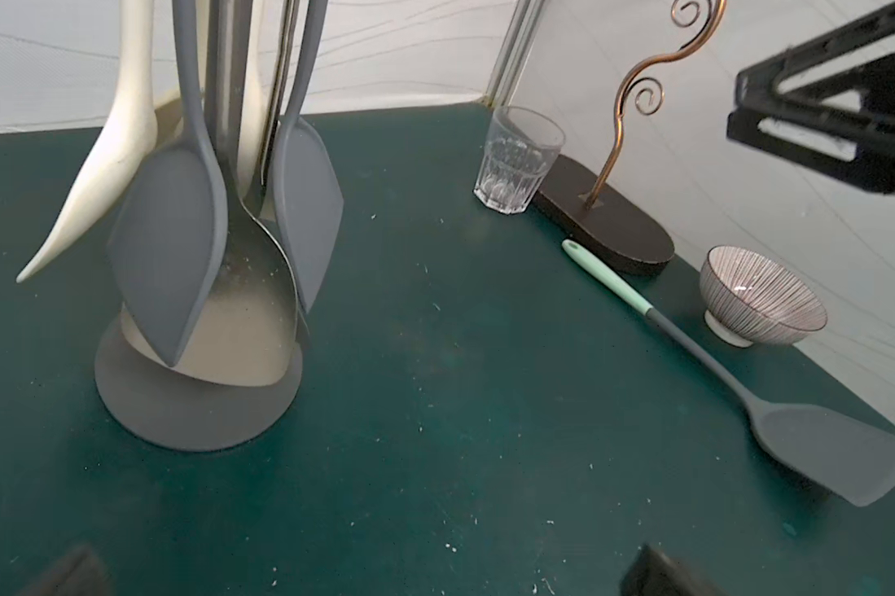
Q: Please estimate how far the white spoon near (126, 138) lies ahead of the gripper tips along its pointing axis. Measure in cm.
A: Around 19.9 cm.
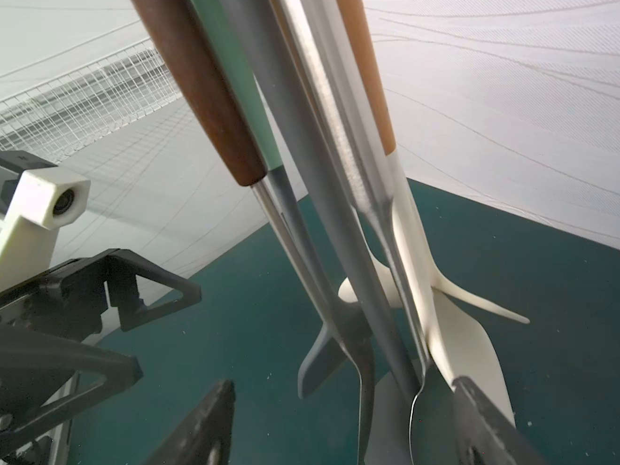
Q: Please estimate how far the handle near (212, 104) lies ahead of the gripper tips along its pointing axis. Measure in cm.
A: Around 8.6 cm.
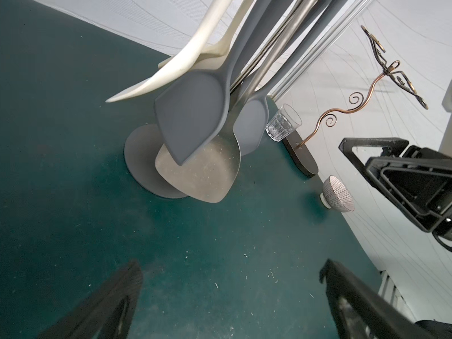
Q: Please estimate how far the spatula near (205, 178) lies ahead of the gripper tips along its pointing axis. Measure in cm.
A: Around 14.5 cm.
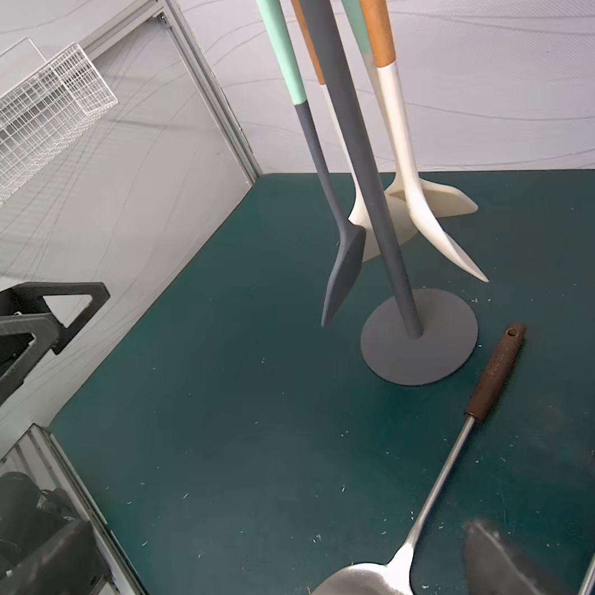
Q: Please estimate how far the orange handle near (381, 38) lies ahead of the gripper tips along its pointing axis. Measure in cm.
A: Around 25.4 cm.
